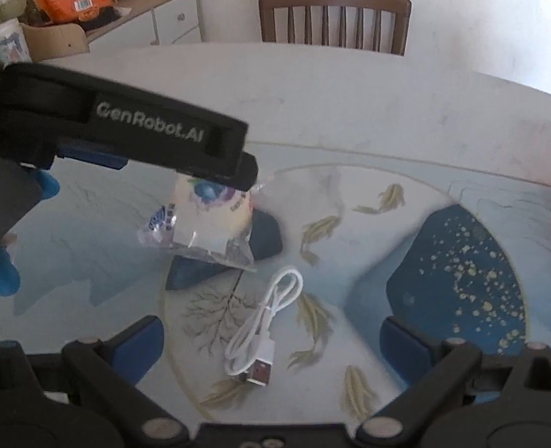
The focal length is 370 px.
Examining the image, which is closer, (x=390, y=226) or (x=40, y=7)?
(x=390, y=226)

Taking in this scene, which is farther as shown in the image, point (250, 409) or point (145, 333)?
point (250, 409)

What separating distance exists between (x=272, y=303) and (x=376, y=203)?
0.126 m

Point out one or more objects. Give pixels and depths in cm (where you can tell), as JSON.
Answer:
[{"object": "white USB cable", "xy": [265, 322]}, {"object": "sideboard", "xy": [147, 16], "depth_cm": 83.7}]

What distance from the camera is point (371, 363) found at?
19.4 centimetres

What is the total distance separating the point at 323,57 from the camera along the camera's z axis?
0.515 m

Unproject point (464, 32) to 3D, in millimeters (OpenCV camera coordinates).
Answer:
(608, -622, 980)

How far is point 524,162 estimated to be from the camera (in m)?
0.330

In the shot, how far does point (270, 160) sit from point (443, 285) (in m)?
0.183

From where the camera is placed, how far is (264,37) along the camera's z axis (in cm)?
102.8

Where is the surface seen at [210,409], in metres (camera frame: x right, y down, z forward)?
(-0.035, 0.098, 0.178)

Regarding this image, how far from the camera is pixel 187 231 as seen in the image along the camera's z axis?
0.223 m

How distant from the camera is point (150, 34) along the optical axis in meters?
0.877

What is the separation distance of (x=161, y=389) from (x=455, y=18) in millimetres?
1249

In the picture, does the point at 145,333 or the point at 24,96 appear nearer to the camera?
the point at 24,96

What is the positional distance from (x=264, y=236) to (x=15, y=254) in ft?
0.692

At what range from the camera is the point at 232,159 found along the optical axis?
12.1 centimetres

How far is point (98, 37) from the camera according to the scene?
67.3 centimetres
